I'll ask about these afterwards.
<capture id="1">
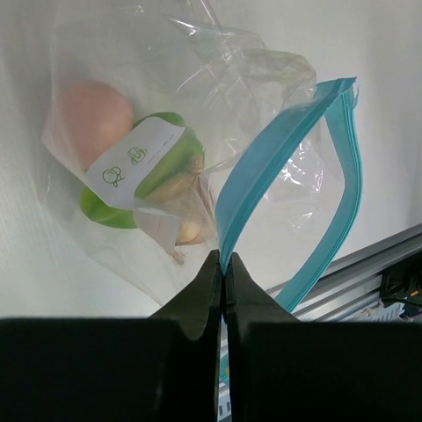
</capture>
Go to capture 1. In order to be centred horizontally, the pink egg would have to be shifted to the right.
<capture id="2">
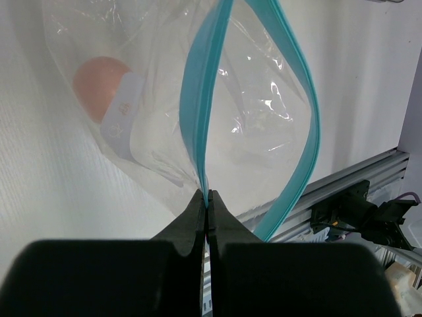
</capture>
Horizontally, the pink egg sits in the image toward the left.
